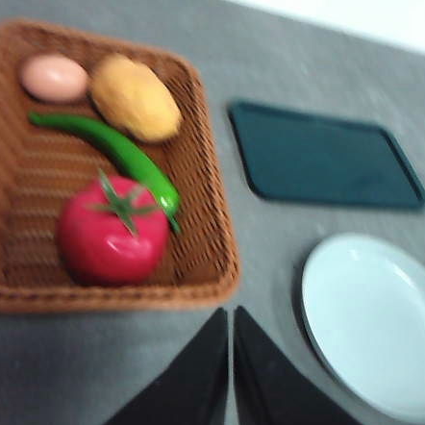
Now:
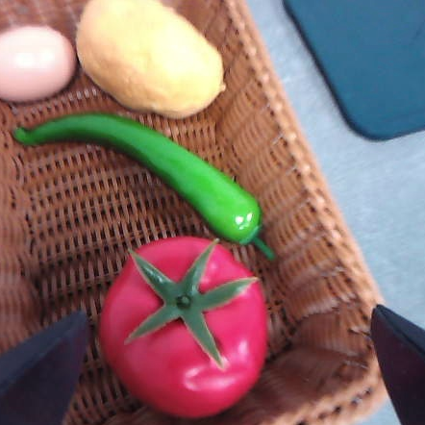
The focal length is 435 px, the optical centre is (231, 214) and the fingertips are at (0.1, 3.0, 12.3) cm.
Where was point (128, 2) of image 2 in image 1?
[132, 63]
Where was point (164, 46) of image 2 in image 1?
[148, 92]
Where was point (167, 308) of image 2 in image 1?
[111, 205]
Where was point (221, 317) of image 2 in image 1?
[141, 222]
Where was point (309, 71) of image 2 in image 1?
[234, 152]
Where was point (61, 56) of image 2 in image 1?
[78, 81]
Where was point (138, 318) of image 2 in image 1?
[91, 206]
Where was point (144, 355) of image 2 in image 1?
[89, 224]
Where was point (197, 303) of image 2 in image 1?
[129, 209]
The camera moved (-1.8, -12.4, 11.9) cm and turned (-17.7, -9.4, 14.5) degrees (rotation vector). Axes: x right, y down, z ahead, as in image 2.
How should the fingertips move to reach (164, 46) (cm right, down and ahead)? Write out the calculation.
In image 1: (148, 92)
Lens distortion: small
Without the rotation = (148, 92) rotated by (17.7, 9.4, -14.5) degrees = (164, -45)
Parallax in y = -45 - 46 = -91 px
Pixels from centre = -45 - 214 = -259 px
Depth = (focal length · move down - pixels from centre · move ahead) / parallax = (435 · (-12.4) - (-259) · 11.9) / (-91) = (-5394 - (-3082.1)) / (-91) = -2311.9 / (-91) = 25.4 cm
Right of the camera = (x - centre x) · depth / focal length = (164 - 231) · 25.4 / 435 = -3.9 cm
Down from the camera = (y - centre y) · depth / focal length = (46 - 214) · 25.4 / 435 = -9.8 cm
Offset = (right, down, depth) - fingertips = (-3.9, -9.8, 25.4) - (0.1, 3.0, 12.3) = (-4.0, -12.8, 13.1) cm
Would the fingertips close on that exact spot? no
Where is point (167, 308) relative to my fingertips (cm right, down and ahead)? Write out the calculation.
In image 1: (111, 205)
Lens distortion: small
Without the rotation = (111, 205) rotated by (17.7, 9.4, -14.5) degrees = (166, 92)
Parallax in y = 92 - 308 = -216 px
Pixels from centre = 92 - 214 = -122 px
Depth = (focal length · move down - pixels from centre · move ahead) / parallax = (435 · (-12.4) - (-122) · 11.9) / (-216) = (-5394 - (-1451.8)) / (-216) = -3942.2 / (-216) = 18.3 cm
Right of the camera = (x - centre x) · depth / focal length = (167 - 231) · 18.3 / 435 = -2.7 cm
Down from the camera = (y - centre y) · depth / focal length = (308 - 214) · 18.3 / 435 = 4.0 cm
Offset = (right, down, depth) - fingertips = (-2.7, 4.0, 18.3) - (0.1, 3.0, 12.3) = (-2.8, 1.0, 6.0) cm
Would the fingertips close on that exact spot? no
